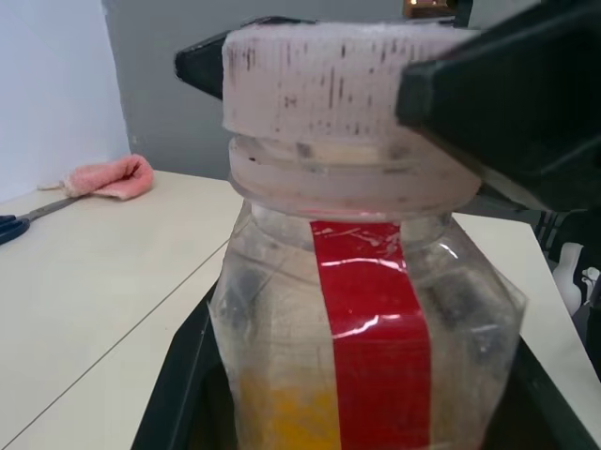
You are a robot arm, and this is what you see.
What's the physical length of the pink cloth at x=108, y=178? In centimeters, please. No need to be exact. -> Probably 14 centimeters.
